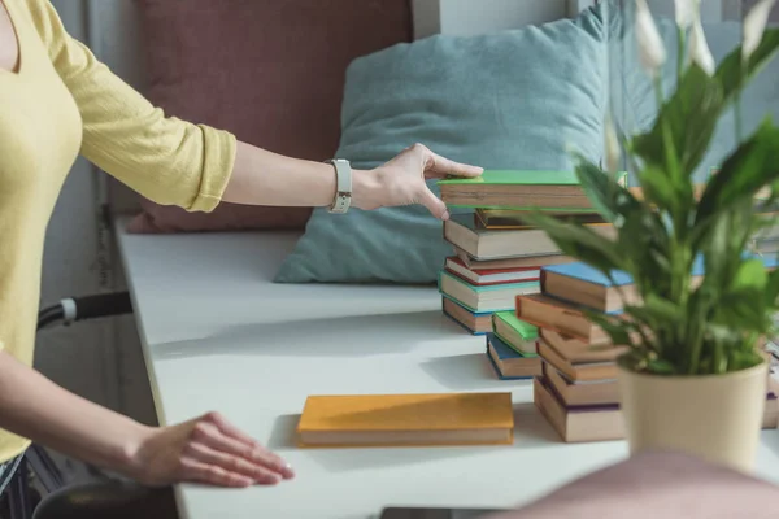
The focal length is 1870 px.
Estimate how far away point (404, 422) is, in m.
1.76
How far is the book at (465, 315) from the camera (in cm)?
216.9
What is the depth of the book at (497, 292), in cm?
214.7
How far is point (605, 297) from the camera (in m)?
1.76
